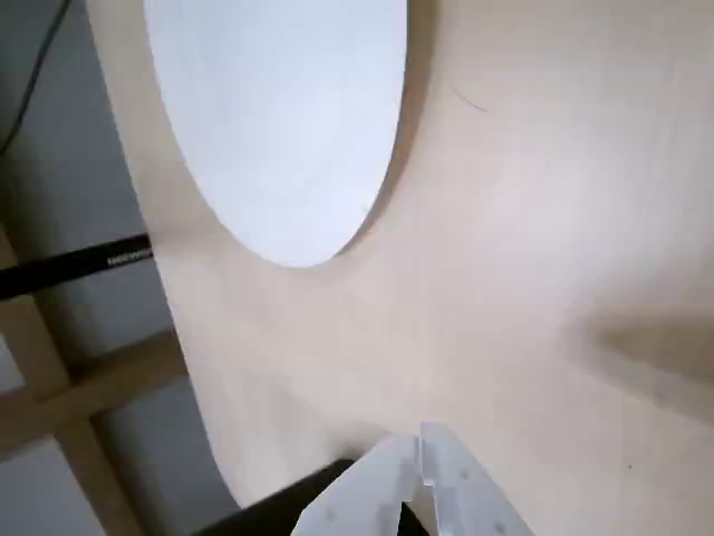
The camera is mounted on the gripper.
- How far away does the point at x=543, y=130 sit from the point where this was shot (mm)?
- 102 mm
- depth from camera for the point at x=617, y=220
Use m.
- 0.10 m
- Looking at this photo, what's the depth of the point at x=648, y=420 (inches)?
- 4 in
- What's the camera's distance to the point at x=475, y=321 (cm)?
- 13 cm
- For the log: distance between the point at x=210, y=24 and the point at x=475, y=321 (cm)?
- 17 cm
